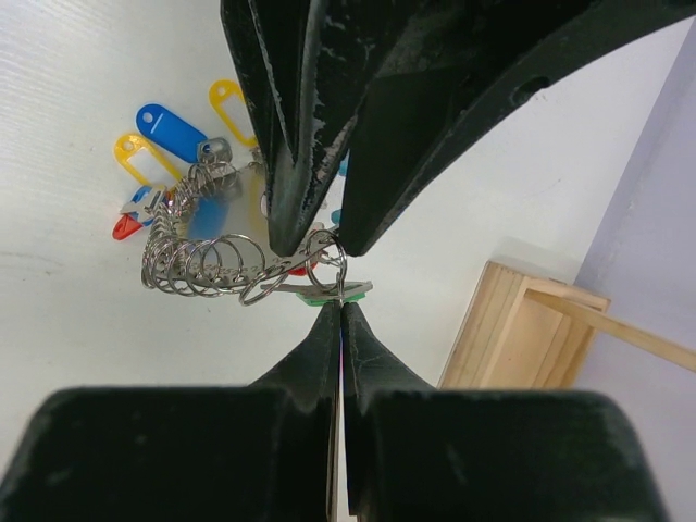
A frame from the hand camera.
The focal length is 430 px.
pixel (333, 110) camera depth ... 9 cm
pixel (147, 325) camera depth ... 30 cm
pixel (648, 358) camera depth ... 56 cm
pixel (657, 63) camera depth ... 56 cm
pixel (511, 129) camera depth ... 44 cm
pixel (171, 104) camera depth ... 27 cm
